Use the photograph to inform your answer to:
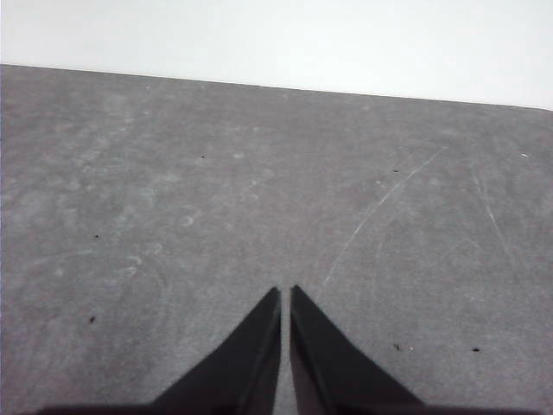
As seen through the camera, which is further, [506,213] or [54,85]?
[54,85]

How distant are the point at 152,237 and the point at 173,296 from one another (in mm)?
69

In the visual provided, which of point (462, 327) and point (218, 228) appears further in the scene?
point (218, 228)

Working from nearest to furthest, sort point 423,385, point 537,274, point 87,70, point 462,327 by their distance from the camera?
point 423,385 < point 462,327 < point 537,274 < point 87,70

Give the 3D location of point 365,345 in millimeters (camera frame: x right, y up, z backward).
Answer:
(52, -89, -249)

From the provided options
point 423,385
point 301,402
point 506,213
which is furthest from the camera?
point 506,213

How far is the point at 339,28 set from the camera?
617 mm

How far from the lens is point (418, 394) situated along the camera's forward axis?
0.225 metres

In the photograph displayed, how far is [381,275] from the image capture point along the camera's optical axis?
0.305 meters

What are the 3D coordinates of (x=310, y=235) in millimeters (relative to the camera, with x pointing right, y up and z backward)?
(24, -25, -339)

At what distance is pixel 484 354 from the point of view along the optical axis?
25.1 centimetres

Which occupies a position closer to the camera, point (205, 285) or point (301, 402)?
point (301, 402)

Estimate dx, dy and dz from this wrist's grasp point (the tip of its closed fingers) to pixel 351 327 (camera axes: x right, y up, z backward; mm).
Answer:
(44, -51, -137)

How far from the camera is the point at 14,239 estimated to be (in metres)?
0.301

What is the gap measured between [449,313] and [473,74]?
51.9 cm

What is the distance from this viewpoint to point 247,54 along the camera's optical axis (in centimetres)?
64.1

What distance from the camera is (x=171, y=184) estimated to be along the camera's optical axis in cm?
38.8

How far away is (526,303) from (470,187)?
0.567 feet

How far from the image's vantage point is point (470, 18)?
60.5 centimetres

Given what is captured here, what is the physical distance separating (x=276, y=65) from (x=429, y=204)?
37.9 cm

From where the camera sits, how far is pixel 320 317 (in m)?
0.099

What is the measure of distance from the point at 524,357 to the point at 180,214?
0.280 meters

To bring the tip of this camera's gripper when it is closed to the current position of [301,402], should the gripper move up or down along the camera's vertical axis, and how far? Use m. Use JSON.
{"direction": "down", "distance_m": 0.022}

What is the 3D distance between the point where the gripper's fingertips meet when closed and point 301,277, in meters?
0.175

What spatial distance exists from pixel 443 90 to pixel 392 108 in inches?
4.39

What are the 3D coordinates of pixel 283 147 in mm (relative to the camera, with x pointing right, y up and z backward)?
(0, 73, -481)

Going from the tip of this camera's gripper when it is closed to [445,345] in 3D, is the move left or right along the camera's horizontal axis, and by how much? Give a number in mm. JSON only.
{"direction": "right", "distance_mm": 104}
